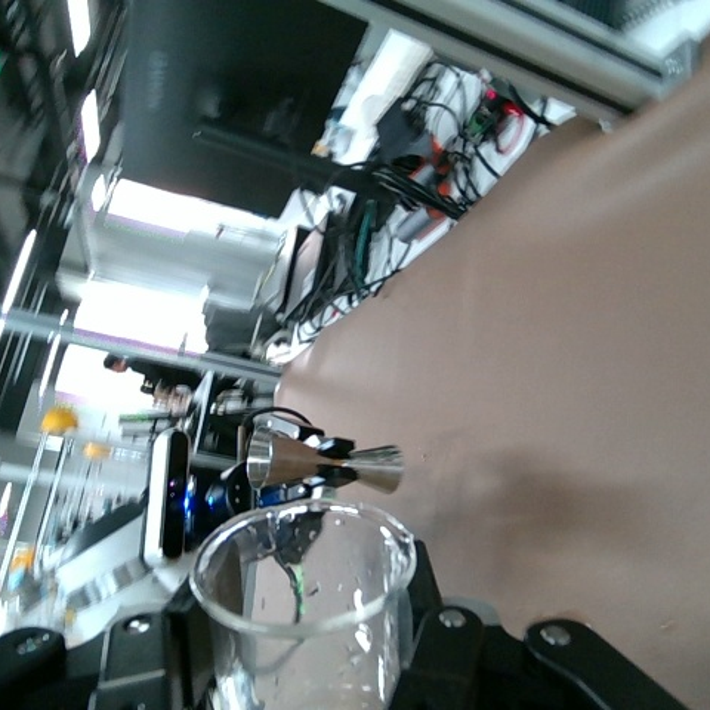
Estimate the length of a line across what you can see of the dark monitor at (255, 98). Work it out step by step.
Real span ≈ 30.8 cm
Edge pixels: (125, 66), (326, 116)
Apparent span = √((326 − 125)² + (116 − 66)²) = 207 px
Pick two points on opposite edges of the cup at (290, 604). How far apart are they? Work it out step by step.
Real span ≈ 4.4 cm
Edge pixels: (201, 604), (407, 604)
Apparent span = 407 − 201 = 206 px
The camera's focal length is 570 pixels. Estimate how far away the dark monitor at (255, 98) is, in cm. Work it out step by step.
Distance = focal length × real span ÷ apparent span = 570 × 30.8 ÷ 207 = 84.8 cm
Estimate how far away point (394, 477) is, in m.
0.35
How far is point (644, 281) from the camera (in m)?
0.38
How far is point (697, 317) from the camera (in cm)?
33.0
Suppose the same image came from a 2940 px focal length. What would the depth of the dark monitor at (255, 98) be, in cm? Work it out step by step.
Distance = focal length × real span ÷ apparent span = 2940 × 30.8 ÷ 207 = 437.4 cm
